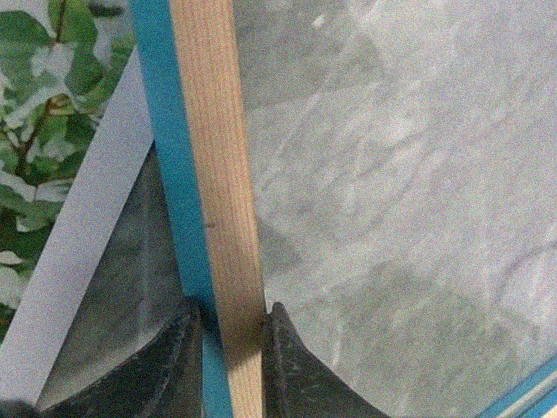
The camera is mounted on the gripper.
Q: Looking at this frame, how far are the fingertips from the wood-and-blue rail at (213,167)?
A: Around 0.043 metres
